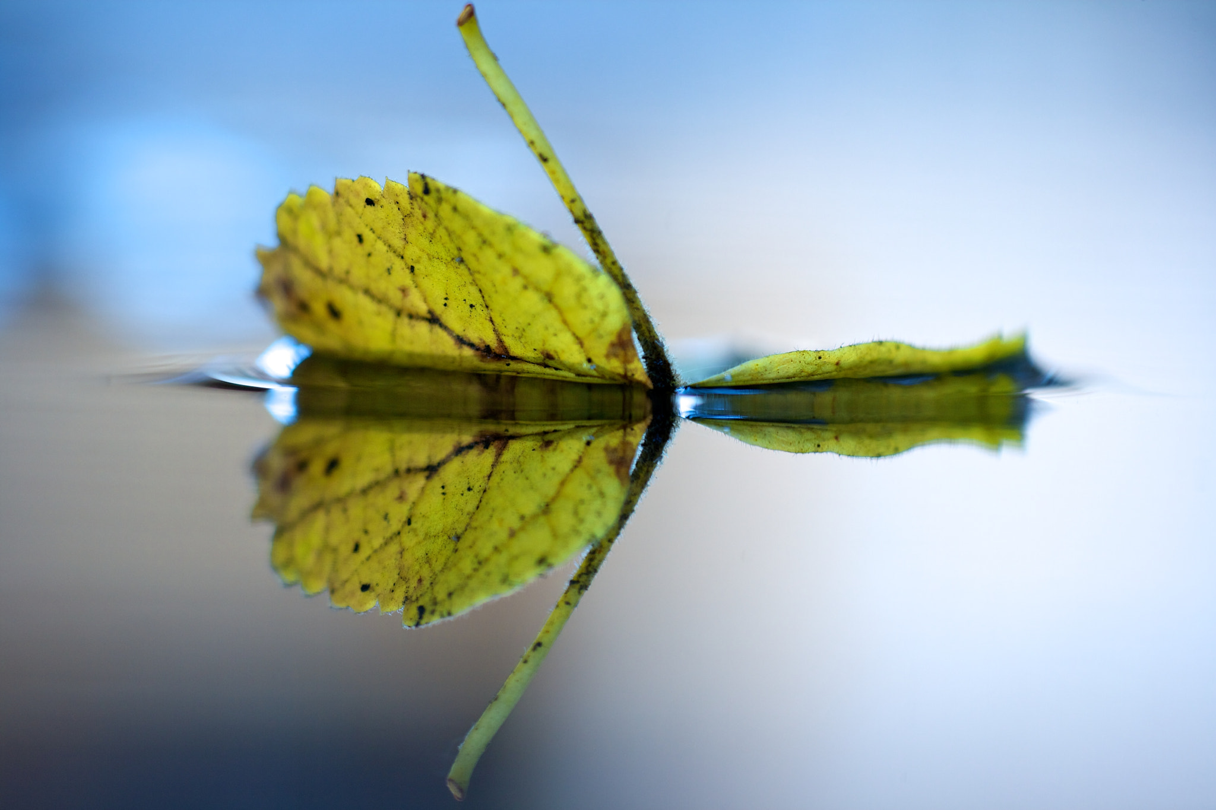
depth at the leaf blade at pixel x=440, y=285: 6.0 cm
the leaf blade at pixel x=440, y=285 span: 2.5 cm
